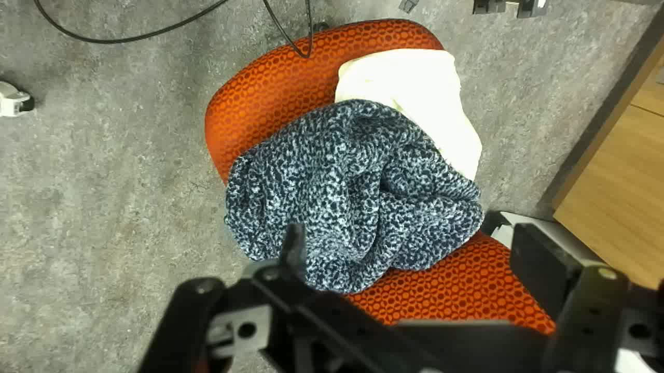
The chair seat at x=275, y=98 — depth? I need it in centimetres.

71.9 cm.

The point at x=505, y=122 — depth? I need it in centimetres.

134.1 cm.

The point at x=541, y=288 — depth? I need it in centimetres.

13.4 cm.

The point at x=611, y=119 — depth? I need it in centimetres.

131.5 cm.

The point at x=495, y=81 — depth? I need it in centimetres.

125.3 cm.

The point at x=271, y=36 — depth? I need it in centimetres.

112.3 cm.

